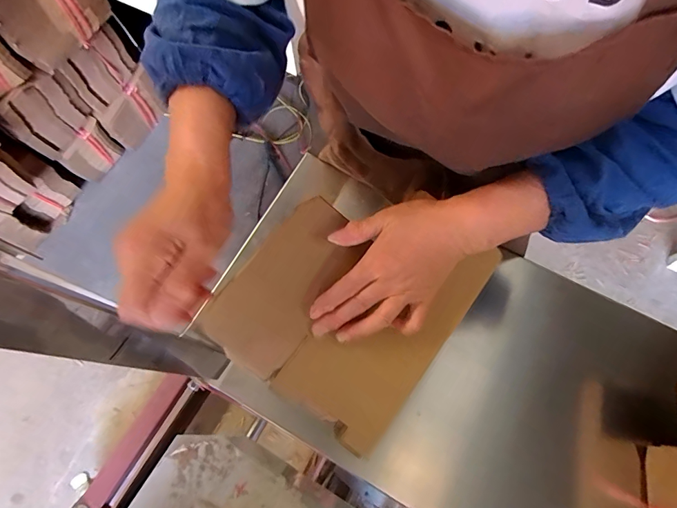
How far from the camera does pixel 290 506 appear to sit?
1.760ft

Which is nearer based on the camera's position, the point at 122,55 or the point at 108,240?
the point at 122,55

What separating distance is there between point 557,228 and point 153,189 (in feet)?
4.82

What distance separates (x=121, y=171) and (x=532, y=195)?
1430mm

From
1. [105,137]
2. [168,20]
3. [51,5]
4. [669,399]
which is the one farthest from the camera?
[105,137]

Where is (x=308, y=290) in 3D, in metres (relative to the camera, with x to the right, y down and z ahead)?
(-0.029, 0.036, 0.391)

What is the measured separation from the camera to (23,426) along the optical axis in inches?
43.95

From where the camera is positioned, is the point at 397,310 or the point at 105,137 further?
the point at 105,137

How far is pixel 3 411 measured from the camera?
1.10 meters

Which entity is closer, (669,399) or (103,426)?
(669,399)

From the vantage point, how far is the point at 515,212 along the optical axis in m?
0.34

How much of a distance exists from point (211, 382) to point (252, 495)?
162 millimetres

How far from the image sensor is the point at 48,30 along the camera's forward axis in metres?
0.93

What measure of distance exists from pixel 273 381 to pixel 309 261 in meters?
0.12

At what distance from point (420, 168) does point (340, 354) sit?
220mm

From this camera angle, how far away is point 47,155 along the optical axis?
3.840 feet

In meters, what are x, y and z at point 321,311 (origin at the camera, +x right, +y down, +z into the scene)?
(-0.015, 0.054, 0.373)

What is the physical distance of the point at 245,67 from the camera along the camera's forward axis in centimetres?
32.3

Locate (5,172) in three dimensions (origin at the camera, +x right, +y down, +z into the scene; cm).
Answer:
(-84.8, -20.6, 105.4)

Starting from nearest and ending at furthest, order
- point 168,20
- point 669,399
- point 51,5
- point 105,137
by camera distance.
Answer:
point 168,20 → point 669,399 → point 51,5 → point 105,137

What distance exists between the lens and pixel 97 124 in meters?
1.23

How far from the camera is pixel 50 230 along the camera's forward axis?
4.231 ft

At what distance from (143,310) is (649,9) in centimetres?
31.8
